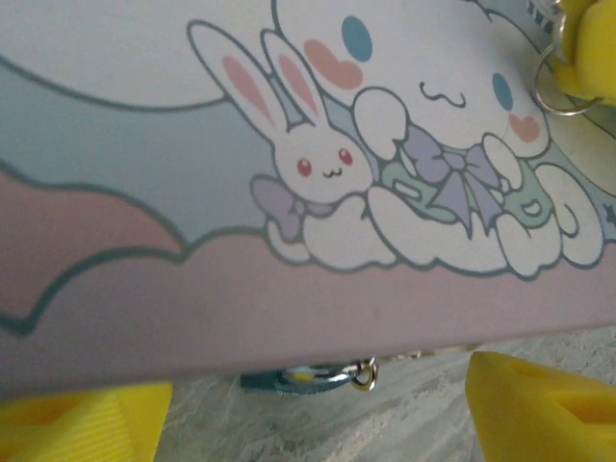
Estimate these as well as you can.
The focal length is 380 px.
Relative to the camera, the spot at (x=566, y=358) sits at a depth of 7 in.
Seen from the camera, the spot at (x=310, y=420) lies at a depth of 4 in.
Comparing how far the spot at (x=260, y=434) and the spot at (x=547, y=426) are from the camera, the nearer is the spot at (x=547, y=426).
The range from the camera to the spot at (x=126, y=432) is 3 in.
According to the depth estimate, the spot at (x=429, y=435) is 5 in from the camera.
